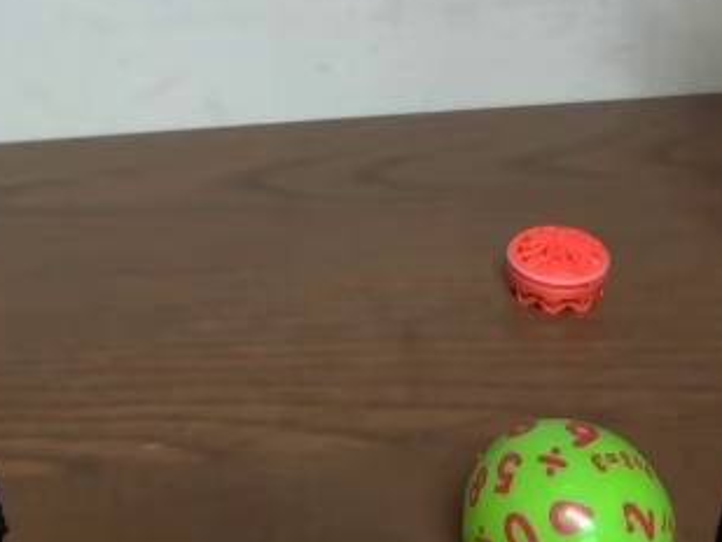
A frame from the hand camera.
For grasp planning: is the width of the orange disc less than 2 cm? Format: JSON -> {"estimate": false}
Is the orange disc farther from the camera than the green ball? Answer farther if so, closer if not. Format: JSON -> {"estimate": "farther"}
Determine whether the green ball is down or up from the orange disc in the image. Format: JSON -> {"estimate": "down"}
